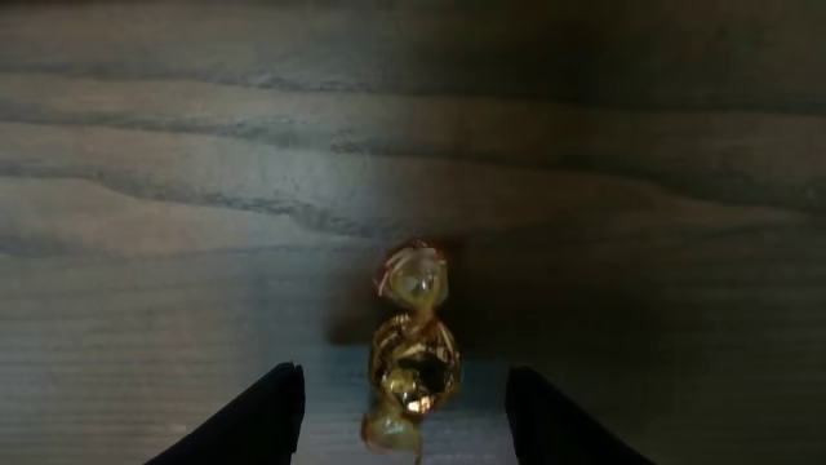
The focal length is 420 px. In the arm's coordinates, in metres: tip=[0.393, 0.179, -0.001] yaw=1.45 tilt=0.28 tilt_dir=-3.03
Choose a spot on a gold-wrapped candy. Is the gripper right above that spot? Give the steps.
Gold-wrapped candy: at (413, 349)
Spot straight below the gripper: (411, 366)
Error right in the image ~ 0.001 m
Error up in the image ~ 0.006 m
Image right, in the arm's axes = (cos(yaw), sin(yaw)) = (cos(1.45), sin(1.45)) = (0.121, 0.993)
Image up, in the arm's axes = (-sin(yaw), cos(yaw)) = (-0.993, 0.121)
Move = error right * image right + error up * image up = 0.001 * (0.121, 0.993) + 0.006 * (-0.993, 0.121) = (-0.006, 0.002) m
Goal = tip + move = (0.393, 0.179) + (-0.006, 0.002) = (0.387, 0.181) m
Distance to move = sqrt((-0.006)**2 + 0.002**2) = 0.006 m
Lined up (within 0.02 m)? 0.006 < 0.02, so yes
